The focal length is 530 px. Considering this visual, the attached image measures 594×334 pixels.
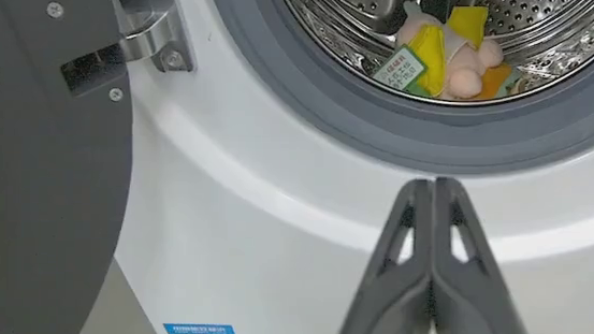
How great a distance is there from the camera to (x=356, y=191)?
0.431m

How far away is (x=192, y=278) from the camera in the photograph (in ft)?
1.666

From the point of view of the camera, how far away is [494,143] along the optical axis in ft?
1.238

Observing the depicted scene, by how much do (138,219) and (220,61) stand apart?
161 millimetres

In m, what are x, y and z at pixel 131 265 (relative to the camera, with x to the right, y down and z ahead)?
(-0.140, 0.087, 0.513)

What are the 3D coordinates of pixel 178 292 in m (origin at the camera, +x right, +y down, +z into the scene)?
(-0.104, 0.116, 0.524)

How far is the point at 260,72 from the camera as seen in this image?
381mm

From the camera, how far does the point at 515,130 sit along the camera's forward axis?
14.96 inches

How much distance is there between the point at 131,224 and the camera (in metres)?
0.479

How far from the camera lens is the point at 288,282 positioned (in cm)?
48.7

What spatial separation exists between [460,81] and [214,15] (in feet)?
0.827

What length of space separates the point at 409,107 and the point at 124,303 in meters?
0.523

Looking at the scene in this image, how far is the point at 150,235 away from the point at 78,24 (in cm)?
21.2

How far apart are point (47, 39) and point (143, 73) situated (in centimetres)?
9.2

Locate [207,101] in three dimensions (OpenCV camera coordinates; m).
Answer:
(-0.062, -0.047, 0.409)

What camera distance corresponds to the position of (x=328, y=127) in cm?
39.8

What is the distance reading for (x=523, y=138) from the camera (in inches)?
14.42

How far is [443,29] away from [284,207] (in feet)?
0.820
